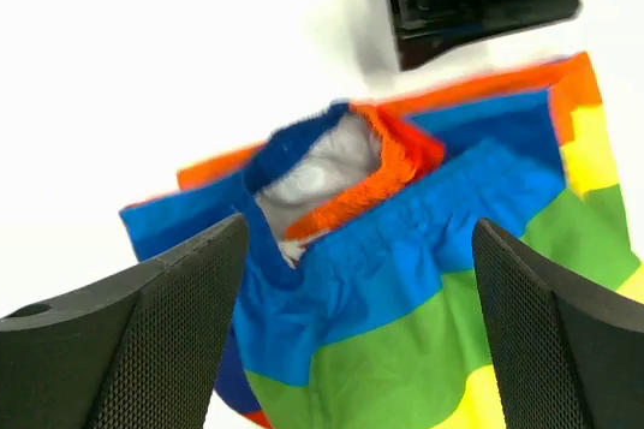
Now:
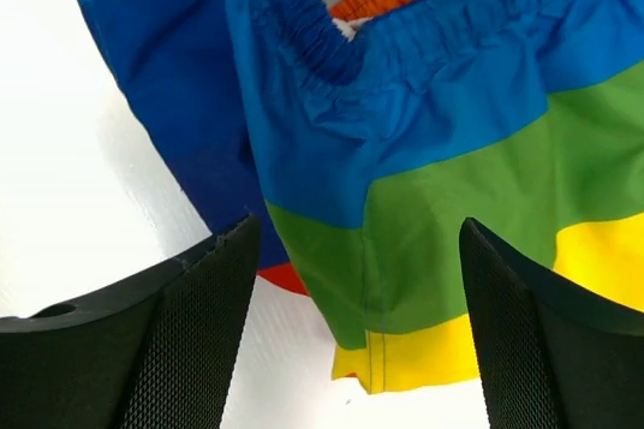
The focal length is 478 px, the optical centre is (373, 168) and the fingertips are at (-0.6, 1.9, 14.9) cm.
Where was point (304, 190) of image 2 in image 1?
[269, 361]
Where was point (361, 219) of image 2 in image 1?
[307, 379]
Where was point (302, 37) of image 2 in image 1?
[263, 266]
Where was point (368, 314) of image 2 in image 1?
out of view
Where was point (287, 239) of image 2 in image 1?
[259, 395]
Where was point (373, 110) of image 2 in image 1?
[317, 300]
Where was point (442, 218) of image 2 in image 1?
[366, 374]
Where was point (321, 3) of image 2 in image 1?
[275, 243]
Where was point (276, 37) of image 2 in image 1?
[250, 261]
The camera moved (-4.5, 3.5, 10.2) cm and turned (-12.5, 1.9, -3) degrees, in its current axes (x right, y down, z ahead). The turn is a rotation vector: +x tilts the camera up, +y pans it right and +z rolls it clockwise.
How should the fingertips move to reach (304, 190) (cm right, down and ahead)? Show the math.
In image 1: (269, 361)
Lens distortion: small
With the camera's turn undone = (269, 361) rotated by (12.5, -1.9, 3) degrees = (252, 243)
Parallax in y = 243 - 190 = 53 px
Pixels from centre = 243 - 168 = 75 px
Depth = (focal length * move down - pixels from centre * move ahead) / parallax = (478 * 3.5 - 75 * 10.2) / 53 = (1673 - 765) / 53 = 908 / 53 = 17.1 cm
Right of the camera = (x - centre x) * depth / focal length = (304 - 373) * 17.1 / 478 = -2.5 cm
Down from the camera = (y - centre y) * depth / focal length = (190 - 168) * 17.1 / 478 = 0.8 cm
From the fingertips = (right, down, depth) - fingertips = (-2.5, 0.8, 17.1) - (-0.6, 1.9, 14.9) = (-1.9, -1.1, 2.2) cm
Between the fingers? no
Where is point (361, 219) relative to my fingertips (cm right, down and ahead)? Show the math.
In image 1: (307, 379)
Lens distortion: small
With the camera's turn undone = (307, 379) rotated by (12.5, -1.9, 3) degrees = (288, 261)
Parallax in x = 288 - 361 = -73 px
Pixels from centre = 288 - 373 = -85 px
Depth = (focal length * move right - pixels from centre * move ahead) / parallax = (478 * (-4.5) - (-85) * 10.2) / (-73) = (-2151 - (-867)) / (-73) = -1284 / (-73) = 17.6 cm
Right of the camera = (x - centre x) * depth / focal length = (361 - 373) * 17.6 / 478 = -0.4 cm
Down from the camera = (y - centre y) * depth / focal length = (219 - 168) * 17.6 / 478 = 1.9 cm
From the fingertips = (right, down, depth) - fingertips = (-0.4, 1.9, 17.6) - (-0.6, 1.9, 14.9) = (0.2, 0.0, 2.7) cm
Between the fingers? no
